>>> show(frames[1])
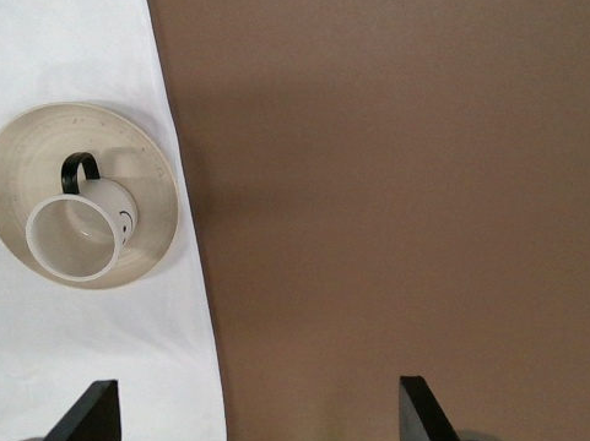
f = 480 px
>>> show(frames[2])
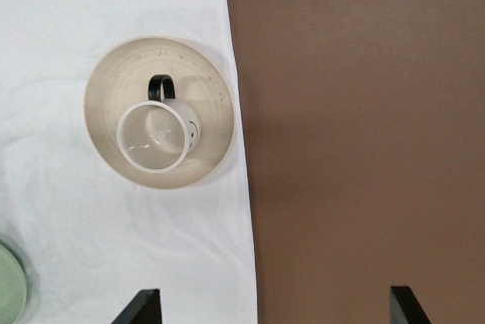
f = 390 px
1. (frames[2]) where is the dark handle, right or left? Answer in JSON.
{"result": "left"}
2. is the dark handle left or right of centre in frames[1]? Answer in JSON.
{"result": "left"}
